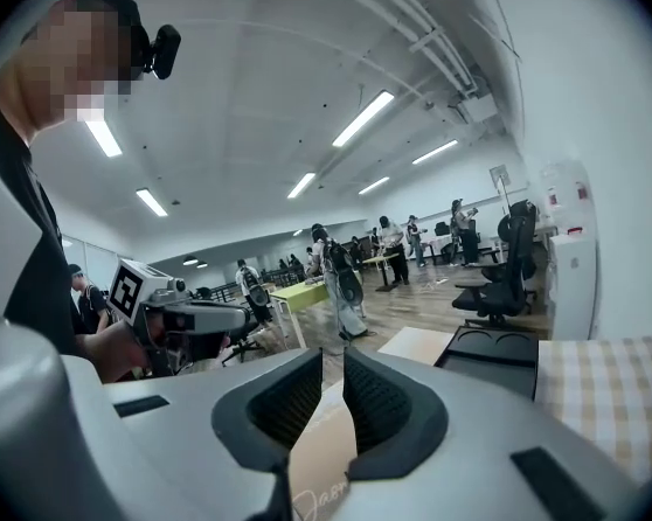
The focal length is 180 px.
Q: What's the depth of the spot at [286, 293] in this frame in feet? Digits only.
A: 8
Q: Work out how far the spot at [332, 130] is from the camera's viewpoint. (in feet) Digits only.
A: 11
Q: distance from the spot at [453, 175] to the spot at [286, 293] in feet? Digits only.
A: 18
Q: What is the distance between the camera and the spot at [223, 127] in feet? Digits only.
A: 8
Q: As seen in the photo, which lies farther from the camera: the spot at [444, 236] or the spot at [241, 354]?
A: spot at [444, 236]
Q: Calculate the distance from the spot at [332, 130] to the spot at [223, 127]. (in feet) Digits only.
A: 7
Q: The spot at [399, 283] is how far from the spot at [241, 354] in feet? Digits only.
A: 11
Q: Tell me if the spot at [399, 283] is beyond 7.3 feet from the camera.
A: yes
